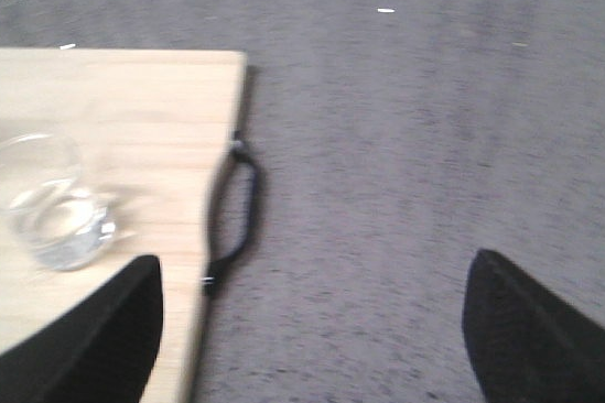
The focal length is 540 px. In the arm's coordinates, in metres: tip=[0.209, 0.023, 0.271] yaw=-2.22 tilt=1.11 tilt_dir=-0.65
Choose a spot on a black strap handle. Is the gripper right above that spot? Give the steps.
Black strap handle: pixel (238, 155)
Spot straight below the gripper: below the picture
Gap right in the picture: about -0.054 m
Gap up in the picture: about 0.177 m
Picture right, in the arm's axes = (cos(yaw), sin(yaw)) = (cos(-2.22), sin(-2.22)) = (-0.605, -0.797)
Picture up, in the arm's axes = (-sin(yaw), cos(yaw)) = (0.797, -0.605)
Move = gap right * picture right + gap up * picture up = -0.054 * (-0.605, -0.797) + 0.177 * (0.797, -0.605) = (0.174, -0.064) m
Goal = tip + move = (0.209, 0.023) + (0.174, -0.064) = (0.383, -0.041) m
Length of the move = sqrt(0.174^2 + (-0.064)^2) = 0.185 m
Lined up (within 0.02 m)? 0.185 >= 0.02, so no
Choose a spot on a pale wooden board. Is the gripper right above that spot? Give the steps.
Pale wooden board: pixel (148, 116)
Spot straight below the gripper: below the picture
Gap right in the picture: about -0.115 m
Gap up in the picture: about 0.206 m
Picture right, in the arm's axes = (cos(yaw), sin(yaw)) = (cos(-2.22), sin(-2.22)) = (-0.605, -0.797)
Picture up, in the arm's axes = (-sin(yaw), cos(yaw)) = (0.797, -0.605)
Move = gap right * picture right + gap up * picture up = -0.115 * (-0.605, -0.797) + 0.206 * (0.797, -0.605) = (0.234, -0.033) m
Goal = tip + move = (0.209, 0.023) + (0.234, -0.033) = (0.443, -0.010) m
Length of the move = sqrt(0.234^2 + (-0.033)^2) = 0.236 m
Lined up (within 0.02 m)? 0.236 >= 0.02, so no
